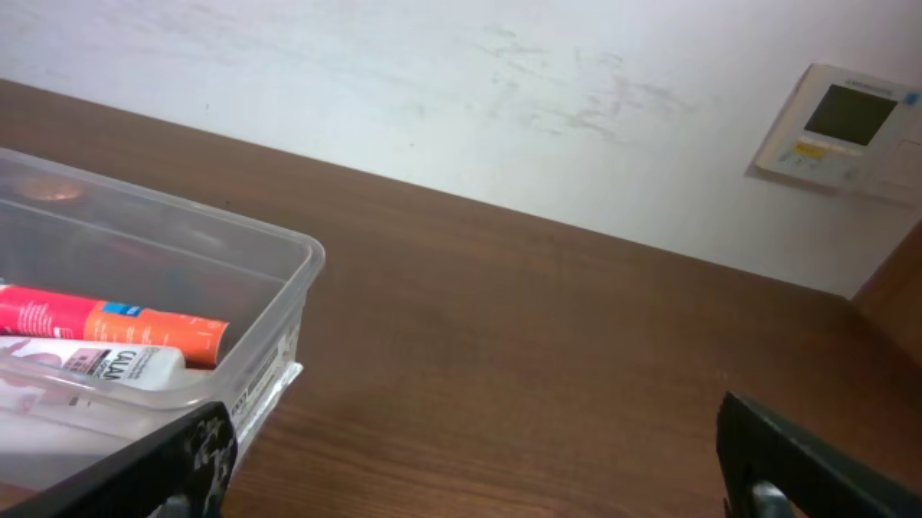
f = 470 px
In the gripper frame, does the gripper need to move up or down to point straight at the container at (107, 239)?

down

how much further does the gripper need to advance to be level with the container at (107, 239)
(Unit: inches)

7.4 inches

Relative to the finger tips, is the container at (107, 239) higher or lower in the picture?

higher

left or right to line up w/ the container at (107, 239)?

left

